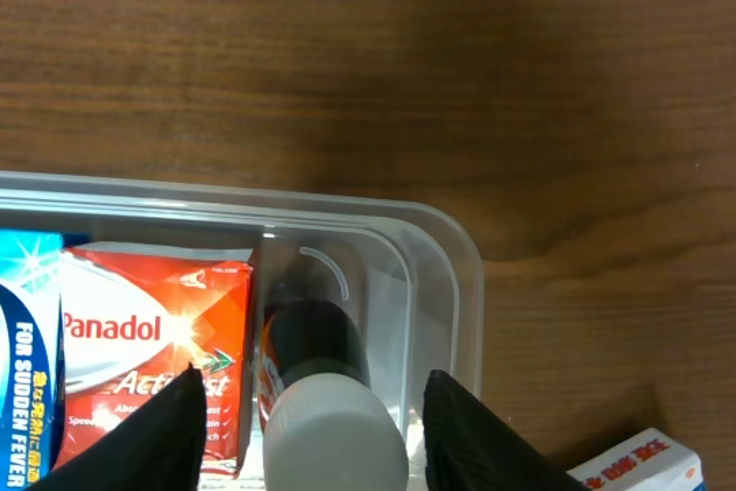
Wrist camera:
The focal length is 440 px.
How far in front of the end effector tip, along its axis, is the container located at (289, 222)?
Answer: ~0.108 m
Tell me if the container is further right than the fingers. Write 1 for yes and 0 for no.
Answer: 0
What's the distance between the gripper's fingertips and the white cap?
Answer: ~0.026 m
